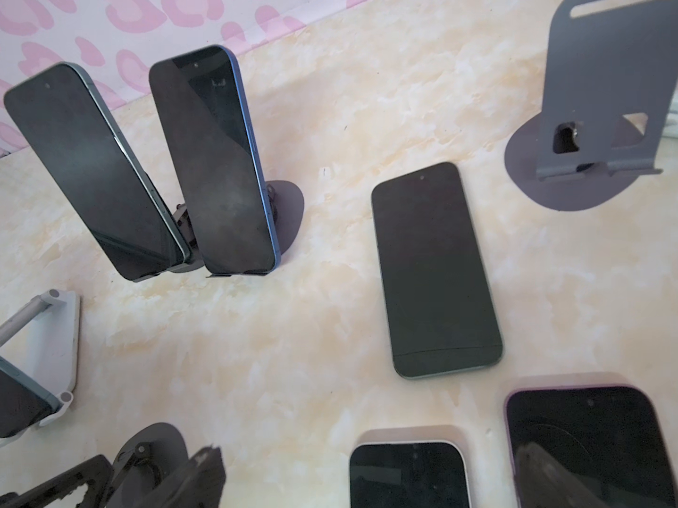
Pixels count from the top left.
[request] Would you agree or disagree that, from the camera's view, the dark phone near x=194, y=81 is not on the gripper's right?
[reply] Agree
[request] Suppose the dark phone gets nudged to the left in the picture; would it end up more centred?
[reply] No
